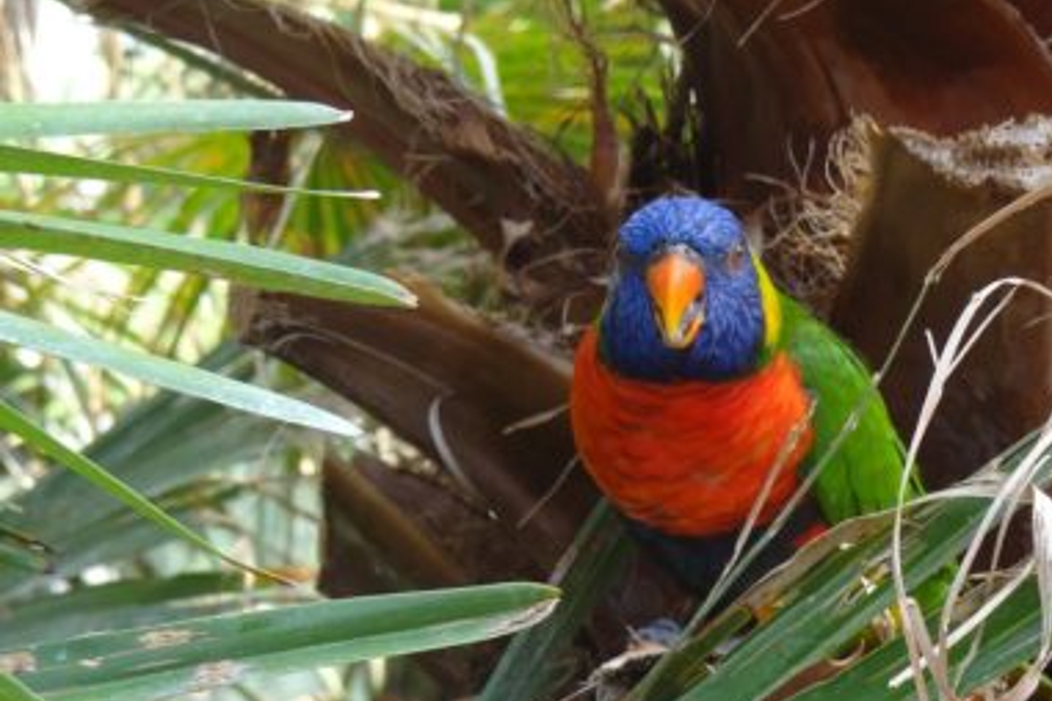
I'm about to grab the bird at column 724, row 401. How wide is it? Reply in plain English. Just about 8.7 cm.
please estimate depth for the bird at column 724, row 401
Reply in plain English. It's about 100.8 cm away.
